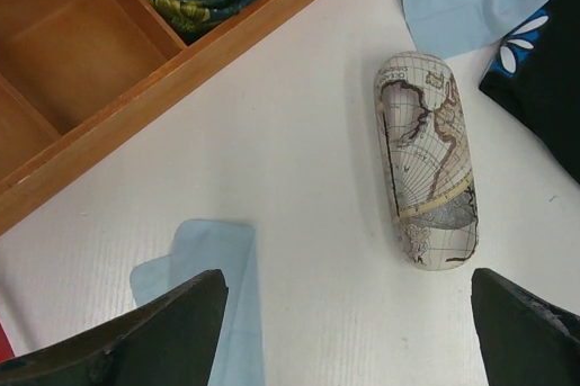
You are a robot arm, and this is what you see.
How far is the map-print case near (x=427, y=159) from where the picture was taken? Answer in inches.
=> roughly 11.7 inches
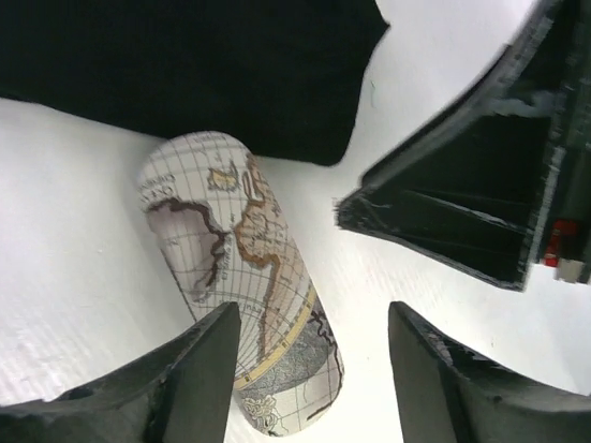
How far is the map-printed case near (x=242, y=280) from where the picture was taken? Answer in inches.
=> roughly 7.5 inches
